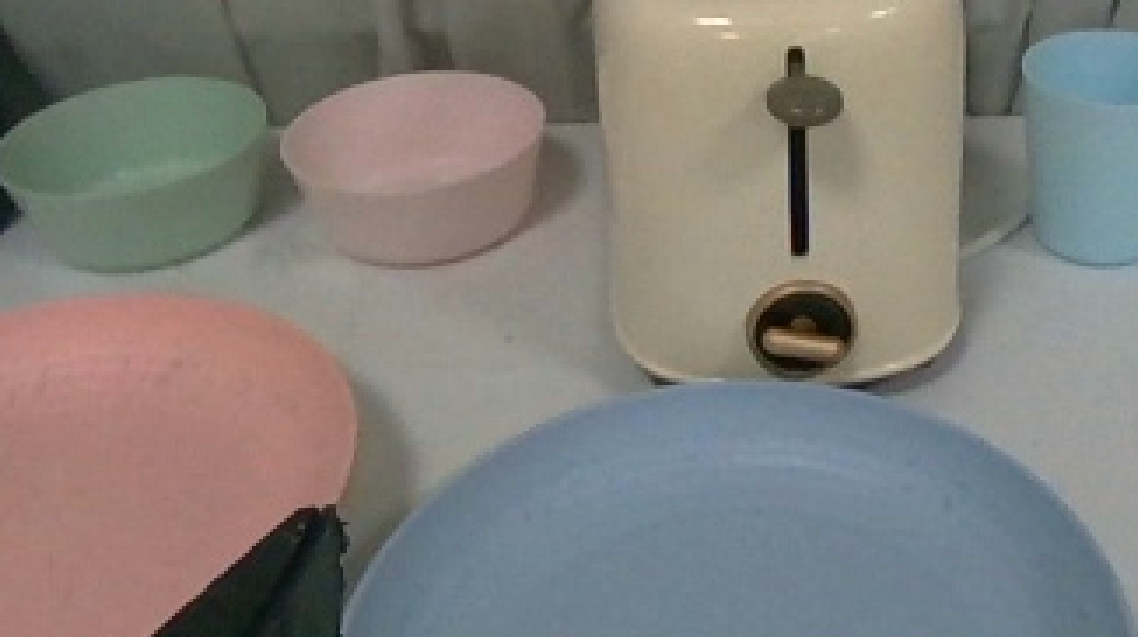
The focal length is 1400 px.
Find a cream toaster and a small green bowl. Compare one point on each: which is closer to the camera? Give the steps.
Cream toaster: pixel (779, 82), depth ≈ 44.4 cm
Small green bowl: pixel (155, 148), depth ≈ 67.8 cm
Compare the depths: 44.4 < 67.8
Answer: cream toaster
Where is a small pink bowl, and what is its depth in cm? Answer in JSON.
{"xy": [365, 148], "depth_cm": 66.4}
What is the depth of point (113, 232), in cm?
60.4
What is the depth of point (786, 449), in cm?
48.3
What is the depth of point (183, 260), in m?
0.622
